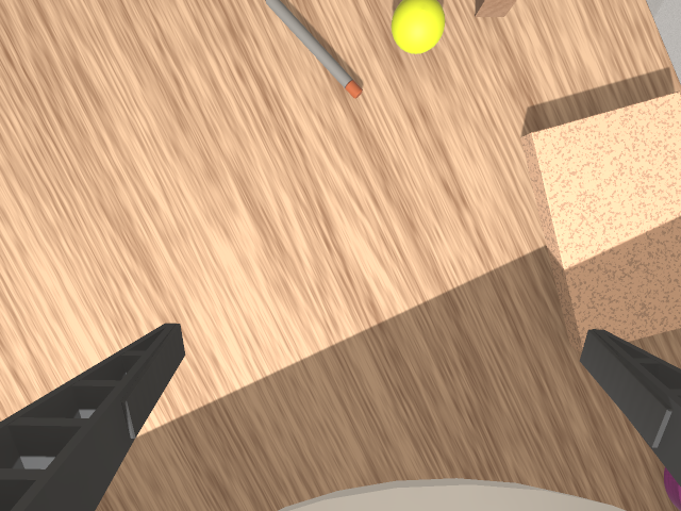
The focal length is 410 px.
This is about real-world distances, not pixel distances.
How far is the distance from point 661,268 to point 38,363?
55.8cm

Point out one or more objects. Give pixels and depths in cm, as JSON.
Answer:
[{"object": "pen", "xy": [315, 47], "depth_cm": 34.5}, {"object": "ball", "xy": [417, 25], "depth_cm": 31.4}, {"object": "box", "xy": [613, 217], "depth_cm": 34.1}]

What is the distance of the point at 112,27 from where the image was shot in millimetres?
357

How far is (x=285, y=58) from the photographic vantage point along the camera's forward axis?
1.169 feet

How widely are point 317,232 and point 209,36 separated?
0.194 meters

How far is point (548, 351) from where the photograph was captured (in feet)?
1.224

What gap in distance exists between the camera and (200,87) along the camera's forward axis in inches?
14.15

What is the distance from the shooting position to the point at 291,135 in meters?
0.362

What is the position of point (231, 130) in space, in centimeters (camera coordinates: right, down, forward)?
(-9.6, -11.0, 36.2)

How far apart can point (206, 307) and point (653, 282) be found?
38.8cm

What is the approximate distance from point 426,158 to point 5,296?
1.323ft

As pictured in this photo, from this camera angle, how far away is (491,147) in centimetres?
36.0

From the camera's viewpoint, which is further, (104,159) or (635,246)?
(104,159)

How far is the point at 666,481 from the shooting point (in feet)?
1.239

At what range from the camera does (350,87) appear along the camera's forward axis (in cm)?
34.8

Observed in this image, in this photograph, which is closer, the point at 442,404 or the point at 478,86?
the point at 478,86

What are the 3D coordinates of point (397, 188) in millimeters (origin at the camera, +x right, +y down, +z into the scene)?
(51, -59, 364)
